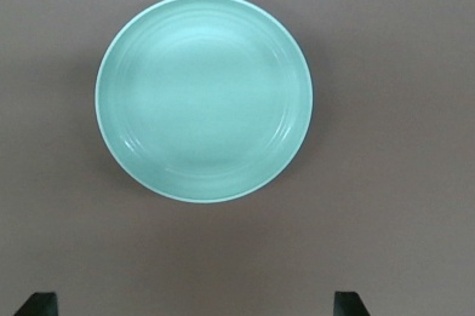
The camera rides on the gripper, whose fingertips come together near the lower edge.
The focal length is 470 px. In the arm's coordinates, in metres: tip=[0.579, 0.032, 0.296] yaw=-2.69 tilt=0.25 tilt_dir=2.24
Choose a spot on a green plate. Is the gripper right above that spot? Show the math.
Green plate: pixel (202, 96)
Going straight down, the gripper lands at: (197, 88)
Gap right in the picture ≈ 0.005 m
Gap up in the picture ≈ -0.007 m
Picture right, in the arm's axes = (cos(yaw), sin(yaw)) = (cos(-2.69), sin(-2.69)) = (-0.900, -0.436)
Picture up, in the arm's axes = (-sin(yaw), cos(yaw)) = (0.436, -0.900)
Move = gap right × picture right + gap up × picture up = 0.005 × (-0.900, -0.436) + (-0.007) × (0.436, -0.900) = (-0.008, 0.004) m
Goal = tip + move = (0.579, 0.032) + (-0.008, 0.004) = (0.571, 0.036) m
Distance to move = √((-0.008)² + 0.004²) = 0.009 m
Lined up (within 0.02 m)? 0.009 < 0.02, so yes
